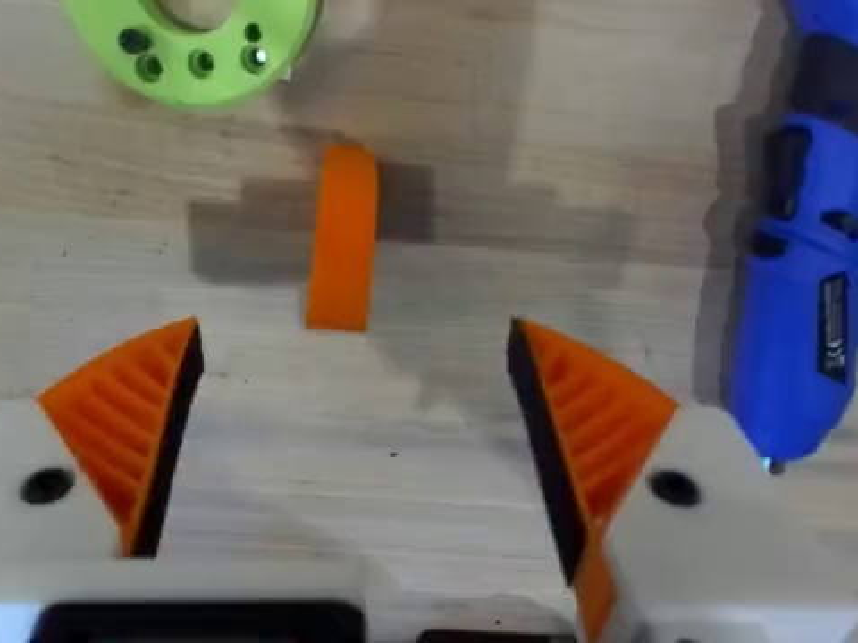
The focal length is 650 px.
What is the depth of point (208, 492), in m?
0.346
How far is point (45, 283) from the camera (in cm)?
29.2
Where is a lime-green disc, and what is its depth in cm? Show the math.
Position in the image: (192, 68)
Edges: (95, 54), (299, 54)
Size in pixels = 299 - 95 = 204 px
Actual size ≈ 7.2 cm
Distance = focal length · actual size / size in pixels = 650 · 7.2 / 204 = 22.9 cm
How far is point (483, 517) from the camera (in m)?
0.355
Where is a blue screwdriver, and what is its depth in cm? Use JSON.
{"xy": [842, 141], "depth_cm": 23.1}
